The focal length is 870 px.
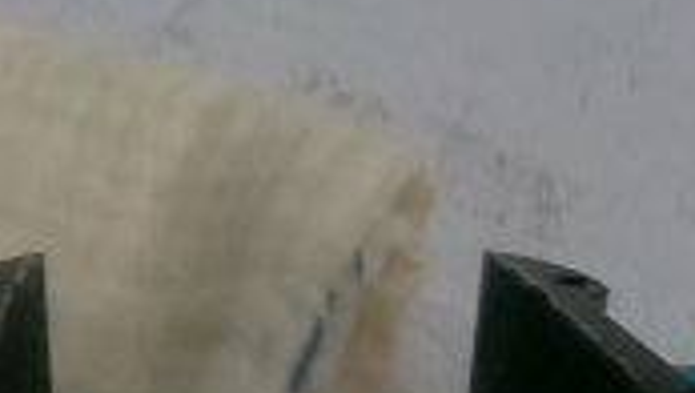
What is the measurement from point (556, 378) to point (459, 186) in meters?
0.06

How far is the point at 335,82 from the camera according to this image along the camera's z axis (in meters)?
0.15

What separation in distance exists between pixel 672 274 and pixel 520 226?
0.02 m

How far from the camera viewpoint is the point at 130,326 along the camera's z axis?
0.10 m

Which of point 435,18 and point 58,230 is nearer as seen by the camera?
point 58,230

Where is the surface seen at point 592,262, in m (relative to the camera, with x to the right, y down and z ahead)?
(0.034, 0.010, 0.135)

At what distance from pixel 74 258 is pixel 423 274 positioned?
0.168 feet

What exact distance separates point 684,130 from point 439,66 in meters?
0.04

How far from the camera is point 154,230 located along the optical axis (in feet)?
0.34

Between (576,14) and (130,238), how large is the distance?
3.92 inches

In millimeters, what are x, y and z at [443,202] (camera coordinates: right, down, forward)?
(14, 1, 139)

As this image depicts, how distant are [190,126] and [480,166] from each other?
1.99 inches

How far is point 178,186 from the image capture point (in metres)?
0.11

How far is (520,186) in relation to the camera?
143 millimetres

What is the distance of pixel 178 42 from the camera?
15.5cm

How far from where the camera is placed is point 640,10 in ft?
0.56

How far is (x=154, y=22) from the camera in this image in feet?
0.52

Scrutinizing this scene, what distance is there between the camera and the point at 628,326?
5.07 inches

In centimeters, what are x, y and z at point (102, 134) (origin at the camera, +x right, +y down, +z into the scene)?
(-3.3, -0.9, 11.6)
